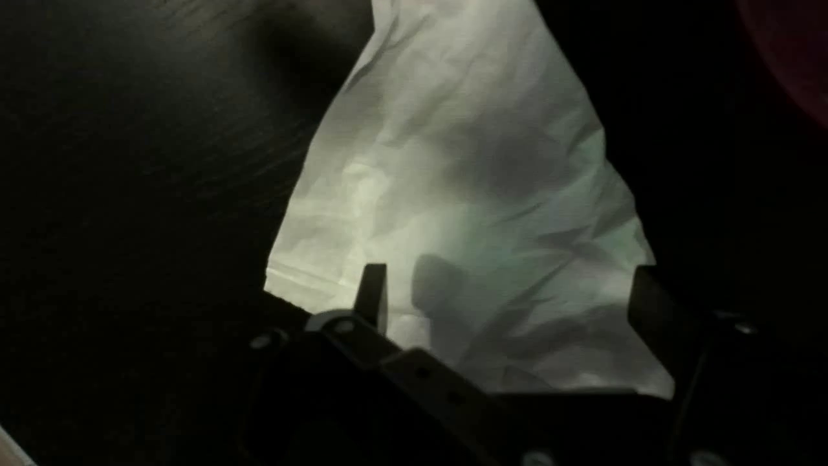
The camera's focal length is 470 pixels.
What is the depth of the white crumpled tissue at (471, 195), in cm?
17.5
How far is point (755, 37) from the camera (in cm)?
14.1
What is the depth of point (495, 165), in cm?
16.8
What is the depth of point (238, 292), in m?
0.211
